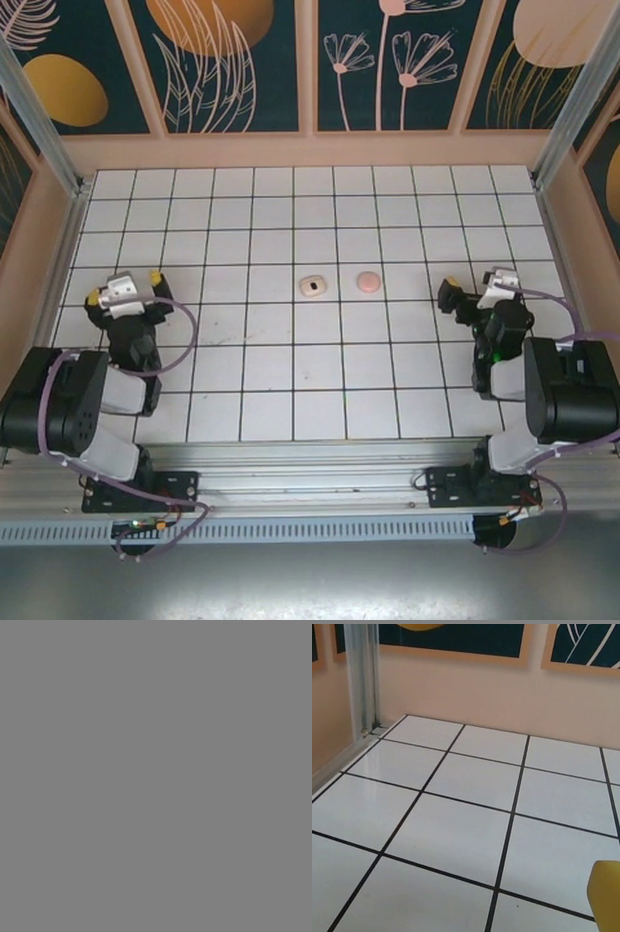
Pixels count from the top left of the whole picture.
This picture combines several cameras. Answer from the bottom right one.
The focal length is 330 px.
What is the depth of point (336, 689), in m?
0.498
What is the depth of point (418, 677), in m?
0.526
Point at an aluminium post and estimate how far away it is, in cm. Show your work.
Position in the image: (359, 647)
Opposite edges: (345, 649), (378, 648)
Apparent span = sqrt((378 - 345)^2 + (649 - 648)^2) = 33 px
Real span ≈ 5.3 cm
Depth = focal length * real span / apparent span = 330 * 5.3 / 33 = 53.0 cm
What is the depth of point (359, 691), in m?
0.540
